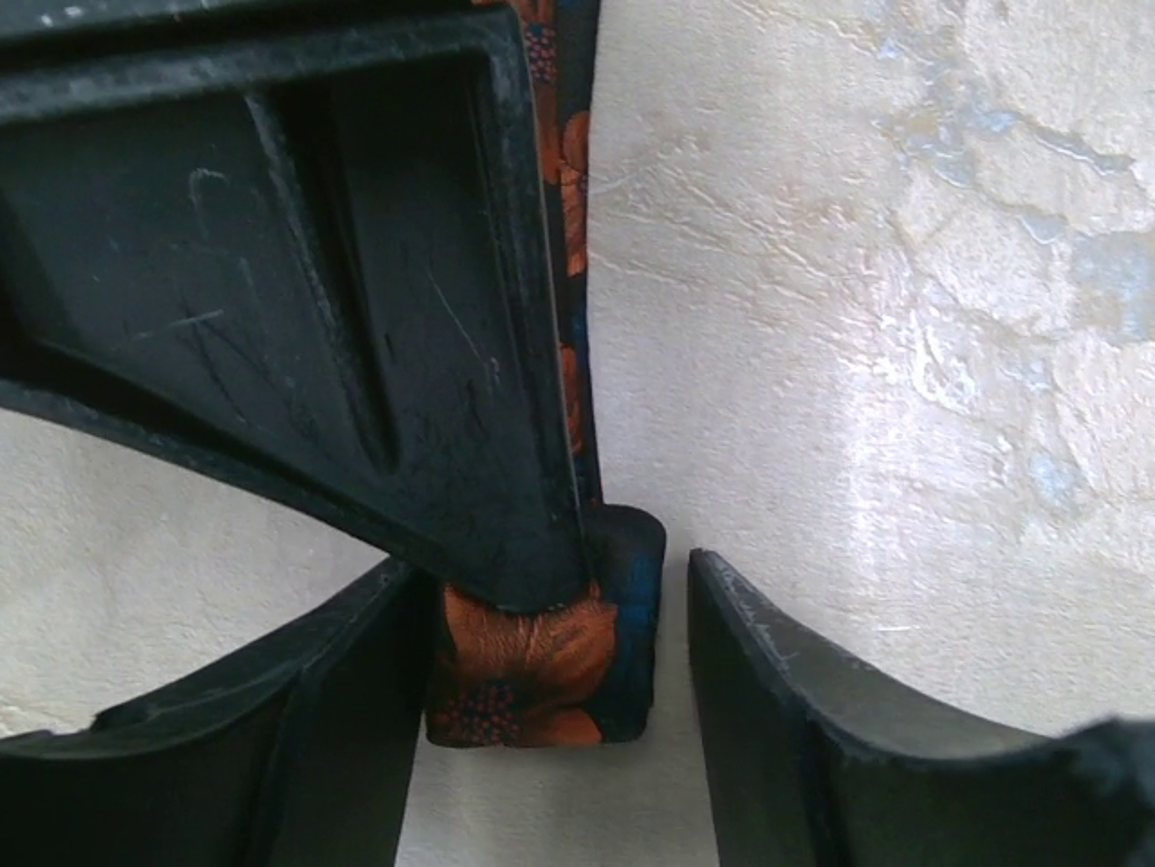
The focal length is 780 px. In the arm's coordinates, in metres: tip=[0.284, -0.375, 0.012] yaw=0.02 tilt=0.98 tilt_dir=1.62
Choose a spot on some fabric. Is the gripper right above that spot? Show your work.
Fabric: pixel (544, 676)
Going straight down, the gripper lands at: (561, 565)
Gap right in the picture ≈ -0.001 m
Gap up in the picture ≈ -0.017 m
Picture right, in the arm's axes = (cos(yaw), sin(yaw)) = (cos(0.02), sin(0.02)) = (1.000, 0.020)
Picture up, in the arm's axes = (-sin(yaw), cos(yaw)) = (-0.020, 1.000)
Move = gap right × picture right + gap up × picture up = -0.001 × (1.000, 0.020) + (-0.017) × (-0.020, 1.000) = (-0.001, -0.017) m
Target = tip + move = (0.284, -0.375) + (-0.001, -0.017) = (0.283, -0.392) m
Length of the move = √((-0.001)² + (-0.017)²) = 0.017 m
Lined up (within 0.02 m)? 0.017 < 0.02, so yes
